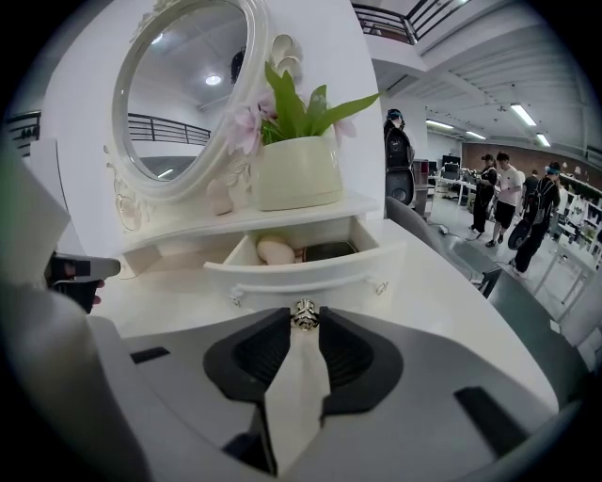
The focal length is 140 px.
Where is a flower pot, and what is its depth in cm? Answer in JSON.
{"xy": [296, 174], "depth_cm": 14.3}
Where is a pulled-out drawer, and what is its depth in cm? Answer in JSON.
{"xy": [301, 268], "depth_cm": 10.2}
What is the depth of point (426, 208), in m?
2.813
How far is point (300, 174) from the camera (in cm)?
14.3
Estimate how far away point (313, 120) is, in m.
0.127
